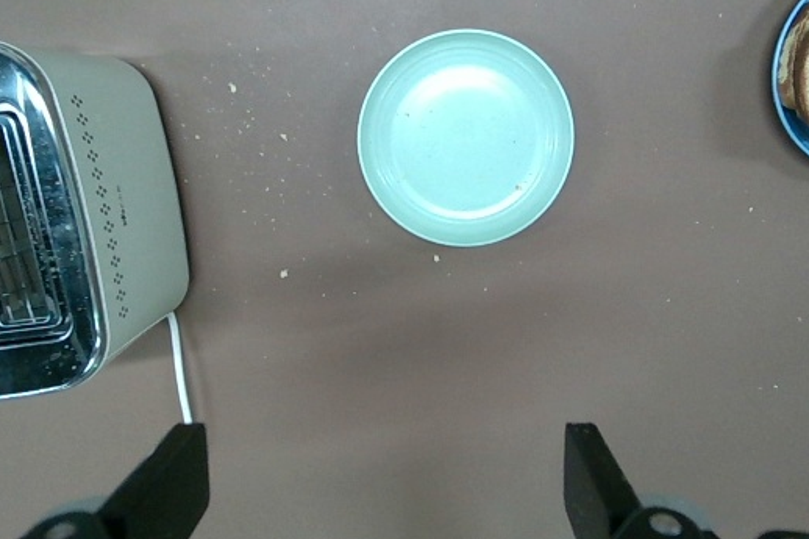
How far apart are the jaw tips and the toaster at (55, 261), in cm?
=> About 34.4 cm.
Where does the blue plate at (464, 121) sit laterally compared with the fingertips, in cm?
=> 4.5 cm to the right.
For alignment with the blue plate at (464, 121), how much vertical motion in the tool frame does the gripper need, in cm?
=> 10.6 cm up.
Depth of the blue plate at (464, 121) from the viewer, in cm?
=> About 56.8 cm.
